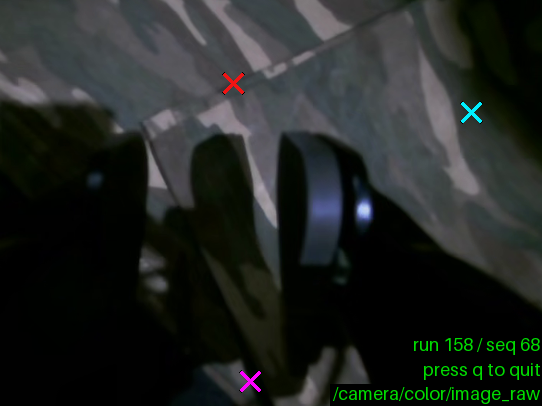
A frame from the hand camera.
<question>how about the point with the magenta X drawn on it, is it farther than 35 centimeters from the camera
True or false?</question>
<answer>false</answer>
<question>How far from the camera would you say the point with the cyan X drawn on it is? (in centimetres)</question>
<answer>approx. 16.9 centimeters</answer>
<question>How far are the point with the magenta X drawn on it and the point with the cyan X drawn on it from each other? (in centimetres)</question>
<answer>approx. 13.4 centimeters</answer>
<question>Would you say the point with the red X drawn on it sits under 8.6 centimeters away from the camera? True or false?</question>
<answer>false</answer>
